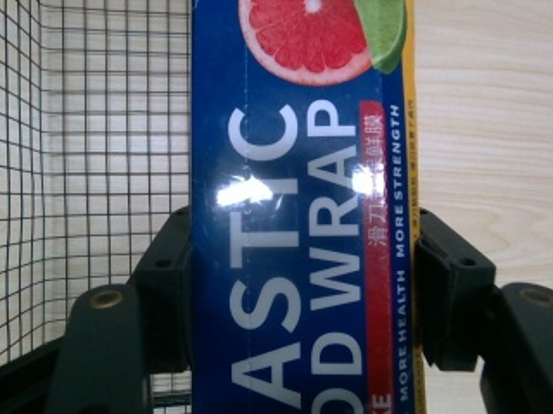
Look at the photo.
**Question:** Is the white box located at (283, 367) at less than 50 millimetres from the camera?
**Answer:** Can't see any white box

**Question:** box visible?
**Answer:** Yes

